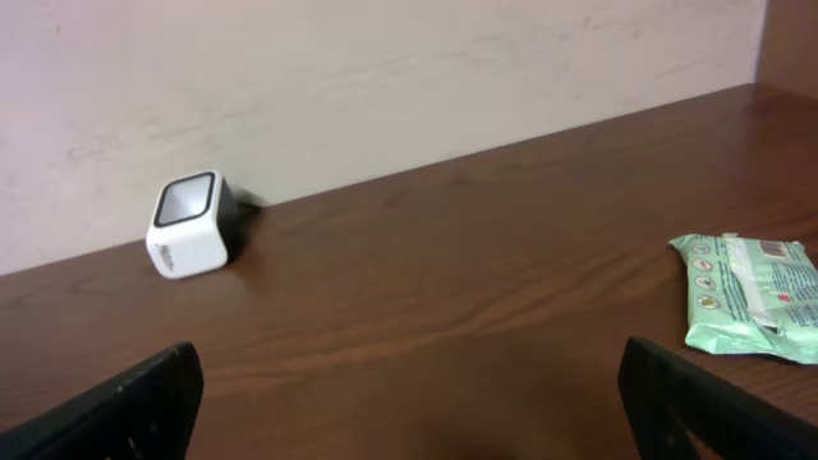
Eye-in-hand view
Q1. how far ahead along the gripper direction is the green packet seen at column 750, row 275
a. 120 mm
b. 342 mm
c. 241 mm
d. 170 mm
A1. d.

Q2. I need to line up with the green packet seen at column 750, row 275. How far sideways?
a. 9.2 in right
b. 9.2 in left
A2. a.

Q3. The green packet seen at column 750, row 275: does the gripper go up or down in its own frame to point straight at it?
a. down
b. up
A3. a.

